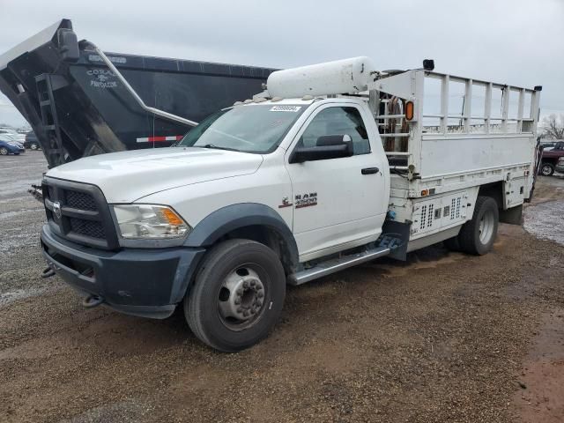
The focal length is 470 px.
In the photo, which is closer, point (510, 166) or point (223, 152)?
point (223, 152)

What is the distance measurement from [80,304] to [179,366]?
1.73 m

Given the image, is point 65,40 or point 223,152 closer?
point 223,152

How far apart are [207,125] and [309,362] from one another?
9.23ft

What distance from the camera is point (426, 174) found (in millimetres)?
5406

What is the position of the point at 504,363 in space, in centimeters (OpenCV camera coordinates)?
(173, 118, 368)

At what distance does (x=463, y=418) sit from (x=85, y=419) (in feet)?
7.84

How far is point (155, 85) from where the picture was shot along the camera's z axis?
290 inches

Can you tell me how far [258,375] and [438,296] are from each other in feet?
8.35

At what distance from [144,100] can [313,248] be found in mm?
4222

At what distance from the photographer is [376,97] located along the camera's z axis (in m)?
5.44

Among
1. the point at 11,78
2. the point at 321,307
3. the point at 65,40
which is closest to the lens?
the point at 321,307

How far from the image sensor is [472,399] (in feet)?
10.5

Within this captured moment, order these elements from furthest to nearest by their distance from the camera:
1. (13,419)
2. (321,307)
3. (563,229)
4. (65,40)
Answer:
(563,229), (65,40), (321,307), (13,419)

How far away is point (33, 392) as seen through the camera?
10.7 feet

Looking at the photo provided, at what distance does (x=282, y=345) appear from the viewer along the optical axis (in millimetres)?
3936

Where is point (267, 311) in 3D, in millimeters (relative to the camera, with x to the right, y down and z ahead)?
(-121, 835, 3943)

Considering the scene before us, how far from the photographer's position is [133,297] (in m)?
3.35

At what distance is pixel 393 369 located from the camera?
3561 mm

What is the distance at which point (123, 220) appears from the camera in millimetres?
3316

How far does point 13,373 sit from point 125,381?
0.88 metres

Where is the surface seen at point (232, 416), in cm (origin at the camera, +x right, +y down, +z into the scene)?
(-32, 130, 300)

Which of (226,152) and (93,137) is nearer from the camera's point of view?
(226,152)
